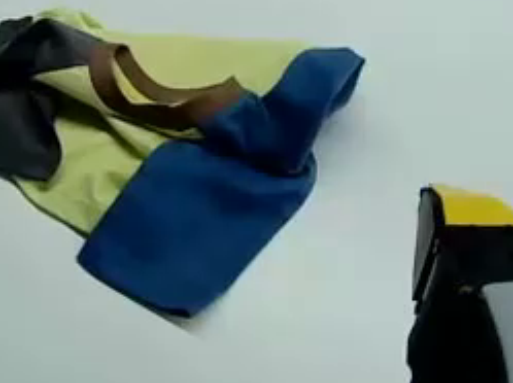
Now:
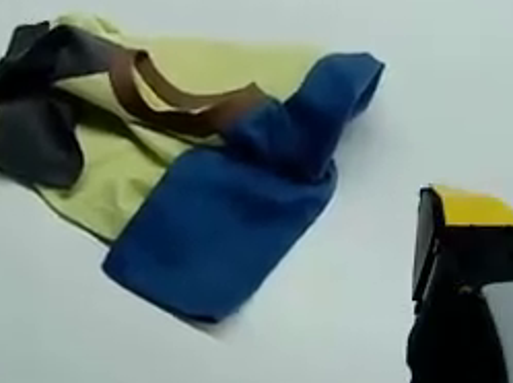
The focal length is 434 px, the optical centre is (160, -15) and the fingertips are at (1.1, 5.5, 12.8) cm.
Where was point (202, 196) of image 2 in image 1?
[179, 189]
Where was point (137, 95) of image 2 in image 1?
[116, 89]
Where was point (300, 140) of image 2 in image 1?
[278, 134]
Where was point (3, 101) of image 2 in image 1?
out of view
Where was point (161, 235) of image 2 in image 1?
[137, 228]
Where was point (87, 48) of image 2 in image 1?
[68, 42]
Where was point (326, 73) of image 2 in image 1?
[305, 67]
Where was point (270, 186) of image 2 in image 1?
[248, 179]
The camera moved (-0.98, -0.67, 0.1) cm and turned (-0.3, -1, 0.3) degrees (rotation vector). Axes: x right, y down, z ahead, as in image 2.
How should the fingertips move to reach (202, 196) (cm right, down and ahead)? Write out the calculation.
Match in image 1: (179, 189)
Lens distortion: too large to triangulate
Depth by eye ≈ 24.7 cm
Right of the camera ≈ 2.6 cm
Down from the camera ≈ 13.2 cm
From the fingertips = (right, down, depth) - fingertips = (2.6, 13.2, 24.7) - (1.1, 5.5, 12.8) = (1.5, 7.7, 11.9) cm
Would closing now pinch that exact spot? no
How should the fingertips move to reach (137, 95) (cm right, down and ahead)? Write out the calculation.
Match in image 1: (116, 89)
Lens distortion: small
Corrected for the turn = (116, 89) rotated by (0.3, 1, -0.3) degrees = (124, 87)
Disparity in x = 124 - 137 = -13 px
Pixels from centre = 124 - 160 = -36 px
Depth = (focal length × move right - pixels from centre × move ahead) / disparity = (434 × (-0.98) - (-36) × 0.1) / (-13) = (-425.32 - (-3.6)) / (-13) = -421.72 / (-13) = 32.4 cm
Right of the camera ≈ -1.8 cm
Down from the camera ≈ 8.5 cm
From the fingertips = (right, down, depth) - fingertips = (-1.8, 8.5, 32.4) - (1.1, 5.5, 12.8) = (-2.9, 3.0, 19.6) cm
Would closing now pinch that exact spot? no
